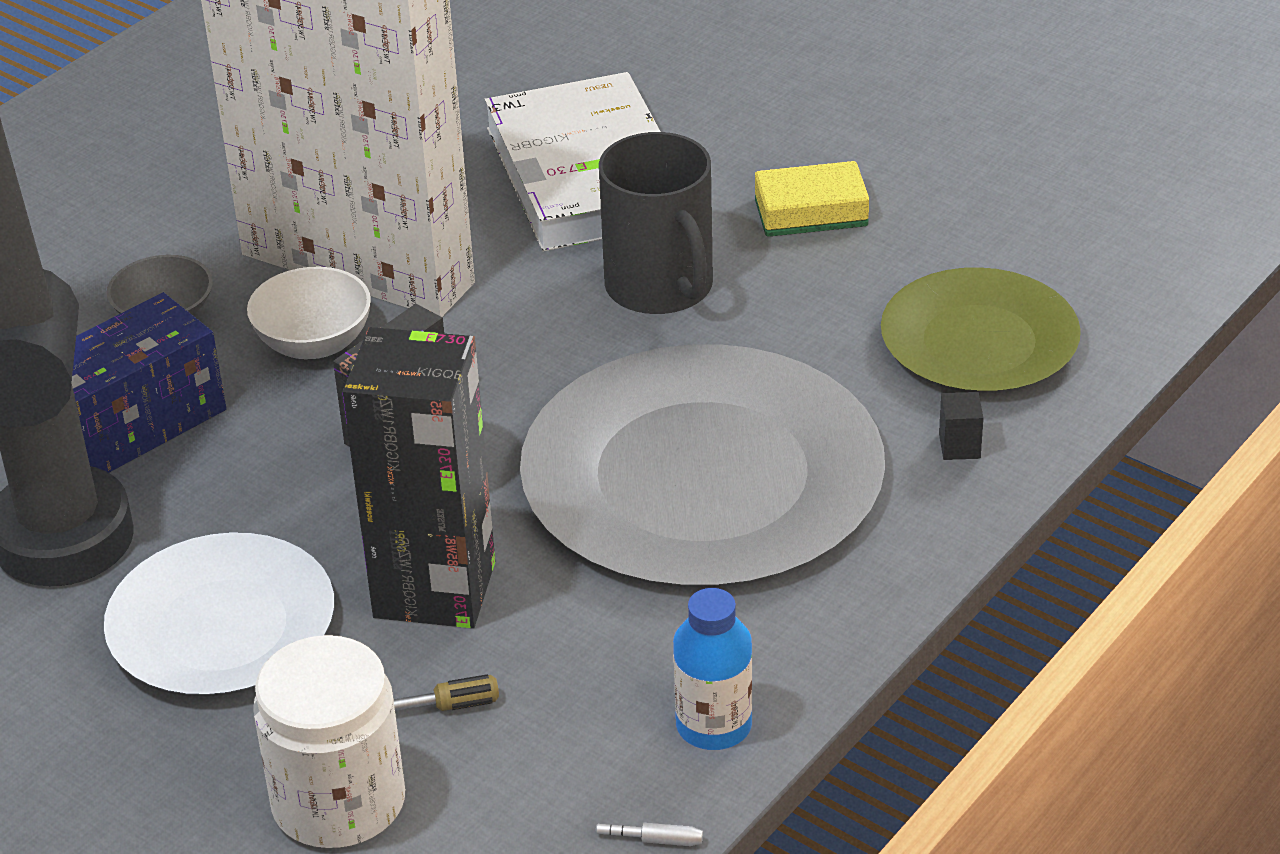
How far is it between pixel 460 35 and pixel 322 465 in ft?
1.951

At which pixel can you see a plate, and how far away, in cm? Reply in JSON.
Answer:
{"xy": [980, 328], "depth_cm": 204.5}

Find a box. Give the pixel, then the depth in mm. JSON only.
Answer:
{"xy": [144, 380], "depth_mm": 1932}

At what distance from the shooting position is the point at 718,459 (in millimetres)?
1937

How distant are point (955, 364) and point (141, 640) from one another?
0.648 metres

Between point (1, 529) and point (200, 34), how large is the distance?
70.7 centimetres

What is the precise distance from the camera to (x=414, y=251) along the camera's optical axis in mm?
2049

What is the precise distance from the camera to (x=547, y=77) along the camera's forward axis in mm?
2342

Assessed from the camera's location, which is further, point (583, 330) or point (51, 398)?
point (583, 330)

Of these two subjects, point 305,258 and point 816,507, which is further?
point 305,258

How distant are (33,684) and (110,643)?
5.9 centimetres

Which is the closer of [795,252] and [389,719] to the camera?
[389,719]

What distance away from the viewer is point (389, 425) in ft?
5.598

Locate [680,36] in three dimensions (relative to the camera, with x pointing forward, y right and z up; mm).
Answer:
(2387, 37, 354)

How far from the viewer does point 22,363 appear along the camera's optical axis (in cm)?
173.8

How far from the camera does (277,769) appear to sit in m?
1.631

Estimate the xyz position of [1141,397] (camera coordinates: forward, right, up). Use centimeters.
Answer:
(198.2, 37.7, 2.2)

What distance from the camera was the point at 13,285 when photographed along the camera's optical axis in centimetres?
171.6

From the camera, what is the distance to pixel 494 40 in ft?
7.846
